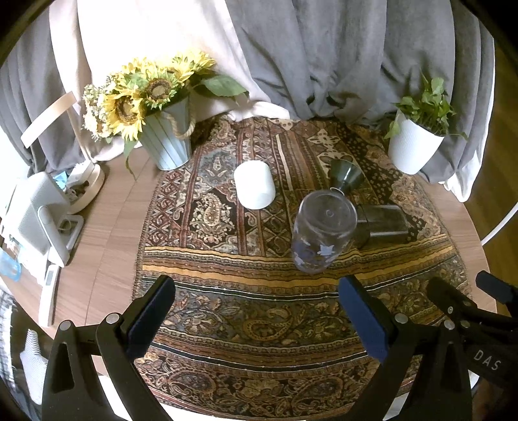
[request] For someone behind the camera facing the same way, is the sunflower vase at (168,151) on their left-hand side?
[reply] yes
[request] To slide the sunflower vase toward the white cup, which way do I push it, left or right, from the camera's view?
[reply] right
